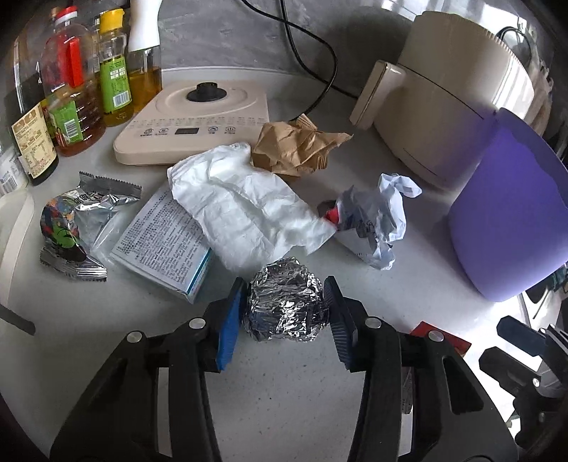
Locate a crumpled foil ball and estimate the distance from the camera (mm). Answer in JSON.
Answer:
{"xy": [284, 302], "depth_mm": 101}

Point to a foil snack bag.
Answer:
[75, 220]

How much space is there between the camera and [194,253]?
0.396ft

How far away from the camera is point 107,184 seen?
133mm

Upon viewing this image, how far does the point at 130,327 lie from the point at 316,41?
444 mm

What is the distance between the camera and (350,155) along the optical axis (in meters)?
0.261

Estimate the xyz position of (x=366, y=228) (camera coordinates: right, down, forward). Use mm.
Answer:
(57, 0, 141)

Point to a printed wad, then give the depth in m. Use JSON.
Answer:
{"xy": [376, 220], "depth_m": 0.135}

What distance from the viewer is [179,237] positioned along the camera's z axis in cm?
12.4

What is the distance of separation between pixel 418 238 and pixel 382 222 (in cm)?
10.0

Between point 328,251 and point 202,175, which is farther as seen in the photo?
point 328,251

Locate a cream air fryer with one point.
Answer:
(454,96)

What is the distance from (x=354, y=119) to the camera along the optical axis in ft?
0.913

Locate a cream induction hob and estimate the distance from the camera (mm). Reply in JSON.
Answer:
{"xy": [192, 117], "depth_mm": 207}

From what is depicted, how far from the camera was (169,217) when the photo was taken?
13.1 centimetres

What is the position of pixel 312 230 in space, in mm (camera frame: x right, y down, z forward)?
(19, 1, 142)

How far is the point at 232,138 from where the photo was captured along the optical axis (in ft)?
0.624

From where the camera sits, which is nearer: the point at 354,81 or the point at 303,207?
the point at 303,207

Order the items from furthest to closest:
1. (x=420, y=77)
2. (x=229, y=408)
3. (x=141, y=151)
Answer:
(x=420, y=77), (x=141, y=151), (x=229, y=408)

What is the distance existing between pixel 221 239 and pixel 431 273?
190 millimetres

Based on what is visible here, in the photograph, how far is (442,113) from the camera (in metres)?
0.188

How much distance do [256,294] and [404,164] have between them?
0.960 ft

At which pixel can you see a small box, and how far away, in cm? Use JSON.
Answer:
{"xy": [163, 238], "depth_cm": 12.1}
